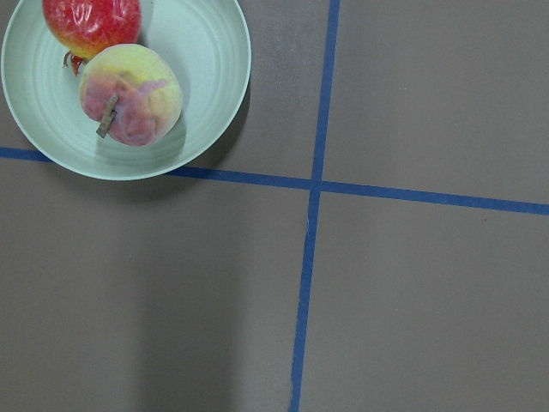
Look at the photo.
Please compute the straight-line distance between the spot at pixel (407, 303) and the spot at pixel (546, 239). Answer in millimeters. Answer in a sentence. It comes to 155mm.
how far away is the spot at pixel (232, 122) from the camera in this shot
Answer in millimeters. Tell me briefly. About 395mm from the camera.
Tell me the distance from the camera to the spot at pixel (161, 236). Answer in millimeters. Tell me briefly. 385mm from the camera.
The spot at pixel (161, 236) from the spot at pixel (516, 372), distance in millimeters? Tell me briefly. approx 369mm
How far does the camera sit from the spot at pixel (407, 303) in millimeters? Tell me briefly. Close to 385mm.
So how far away from us is the spot at pixel (516, 372) in this picture in millimeters? Tell me briefly. Roughly 382mm.
depth from camera for the spot at pixel (173, 233)
Answer in millimeters. Answer in a sentence. The camera is 385mm from the spot at pixel (173, 233).
Checking: how far is the spot at pixel (247, 109) from my camera right now in millimeters? Tell me briefly. Roughly 397mm from the viewpoint.
